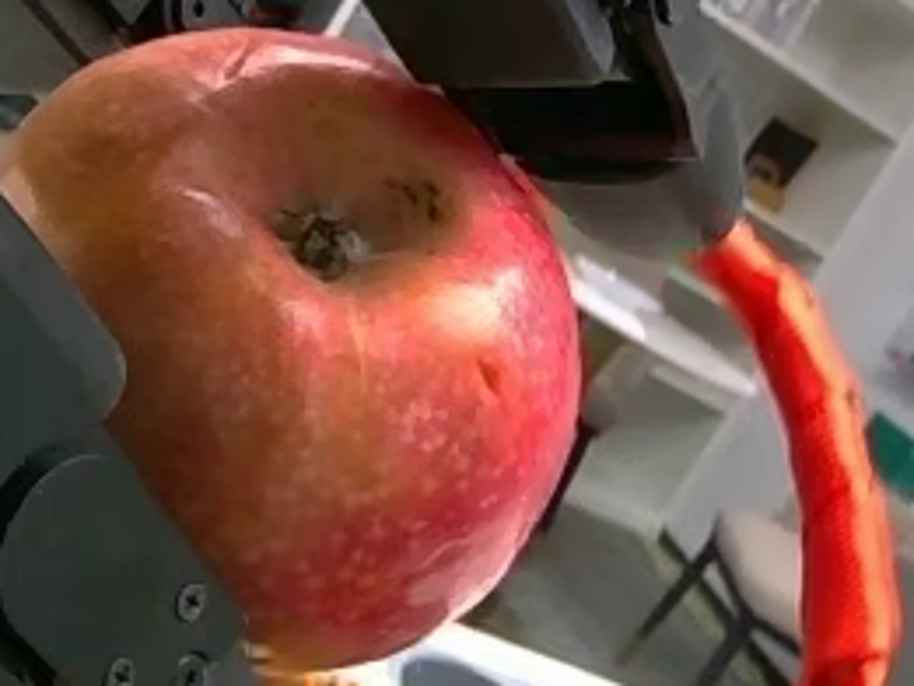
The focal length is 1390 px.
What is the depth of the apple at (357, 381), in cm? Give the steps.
Physical size ~ 6.4 cm
Opposite edges: (195, 32), (462, 606)
Size in pixels = sqrt((462 - 195)**2 + (606 - 32)**2) = 633 px
Depth = focal length * physical size / size in pixels = 1390 * 6.4 / 633 = 14.1 cm
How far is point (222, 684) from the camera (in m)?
0.109
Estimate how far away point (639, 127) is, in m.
0.160
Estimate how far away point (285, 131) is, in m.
0.137
